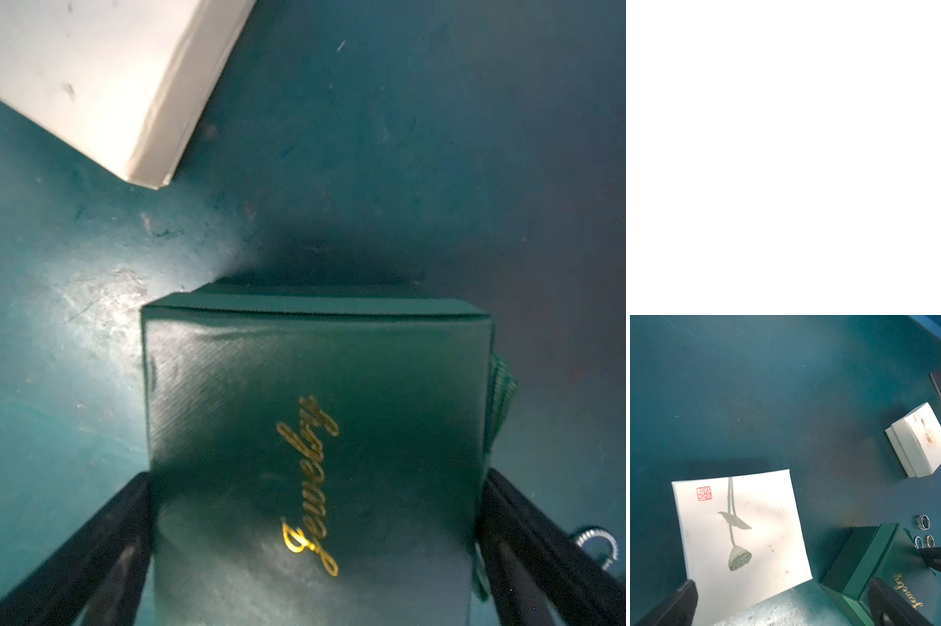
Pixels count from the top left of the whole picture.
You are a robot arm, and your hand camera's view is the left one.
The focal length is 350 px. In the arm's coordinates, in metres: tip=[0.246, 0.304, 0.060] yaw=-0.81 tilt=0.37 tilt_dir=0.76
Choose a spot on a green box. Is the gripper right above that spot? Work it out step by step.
Green box: pixel (293, 352)
Spot straight below the gripper: (324, 506)
Gap right in the image ≈ -0.008 m
Gap up in the image ≈ 0.041 m
Image right, in the arm's axes = (cos(yaw), sin(yaw)) = (cos(-0.81), sin(-0.81)) = (0.689, -0.724)
Image up, in the arm's axes = (-sin(yaw), cos(yaw)) = (0.724, 0.689)
Move = gap right × image right + gap up × image up = -0.008 × (0.689, -0.724) + 0.041 × (0.724, 0.689) = (0.024, 0.034) m
New position = tip + move = (0.246, 0.304) + (0.024, 0.034) = (0.270, 0.338) m
Length of the move = √(0.024² + 0.034²) = 0.042 m
Lined up (within 0.02 m)? 0.042 ≥ 0.02, so no
